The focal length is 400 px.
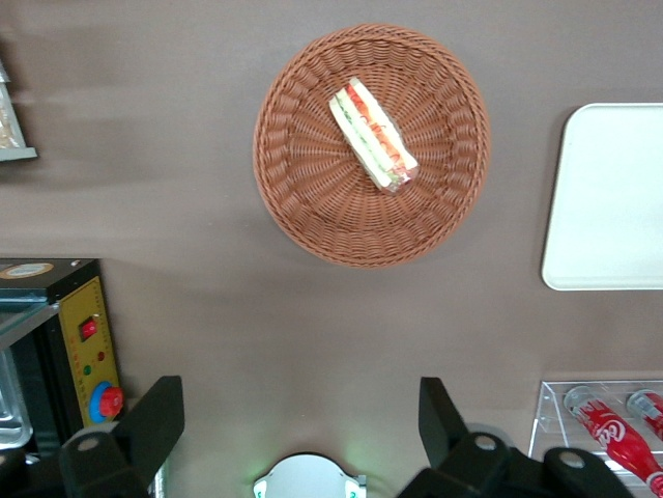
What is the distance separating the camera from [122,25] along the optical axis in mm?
499

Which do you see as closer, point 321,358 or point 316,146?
point 316,146

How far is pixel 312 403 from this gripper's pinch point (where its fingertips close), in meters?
0.55

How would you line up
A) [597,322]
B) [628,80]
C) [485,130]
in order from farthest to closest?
1. [597,322]
2. [628,80]
3. [485,130]

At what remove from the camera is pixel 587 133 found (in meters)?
0.54

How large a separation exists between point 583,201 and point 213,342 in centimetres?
59.3

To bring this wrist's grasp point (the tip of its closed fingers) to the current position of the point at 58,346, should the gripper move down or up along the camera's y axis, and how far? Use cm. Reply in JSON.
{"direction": "down", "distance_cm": 6.2}

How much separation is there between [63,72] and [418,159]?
473 millimetres

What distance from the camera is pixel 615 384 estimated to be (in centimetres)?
66.4

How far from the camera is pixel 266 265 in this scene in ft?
1.96

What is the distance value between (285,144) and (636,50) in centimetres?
46.6

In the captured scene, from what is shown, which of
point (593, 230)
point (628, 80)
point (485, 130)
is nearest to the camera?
point (485, 130)

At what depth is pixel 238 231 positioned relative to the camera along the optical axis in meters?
0.58

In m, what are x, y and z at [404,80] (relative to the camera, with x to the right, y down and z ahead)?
(0.089, -0.221, 0.509)

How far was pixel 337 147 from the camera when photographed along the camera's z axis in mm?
534

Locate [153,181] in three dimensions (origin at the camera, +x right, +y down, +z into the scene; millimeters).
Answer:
(-252, -102, 559)

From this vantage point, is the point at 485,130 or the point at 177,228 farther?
the point at 177,228

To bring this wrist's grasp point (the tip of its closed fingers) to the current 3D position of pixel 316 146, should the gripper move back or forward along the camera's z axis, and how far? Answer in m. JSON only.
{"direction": "forward", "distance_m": 0.370}

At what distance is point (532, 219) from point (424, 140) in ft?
0.66

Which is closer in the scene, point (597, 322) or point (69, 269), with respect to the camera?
point (69, 269)

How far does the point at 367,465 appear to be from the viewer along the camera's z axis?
0.72m

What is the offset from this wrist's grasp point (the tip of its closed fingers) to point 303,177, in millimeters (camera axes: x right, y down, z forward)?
(-30, -156, 384)

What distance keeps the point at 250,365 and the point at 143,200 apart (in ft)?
0.99

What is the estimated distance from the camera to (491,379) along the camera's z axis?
0.66m

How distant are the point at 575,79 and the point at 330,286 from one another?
43.3cm

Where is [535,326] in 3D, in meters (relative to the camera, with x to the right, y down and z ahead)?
(0.317, 0.113, 0.632)

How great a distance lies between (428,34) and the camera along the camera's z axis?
1.656 feet
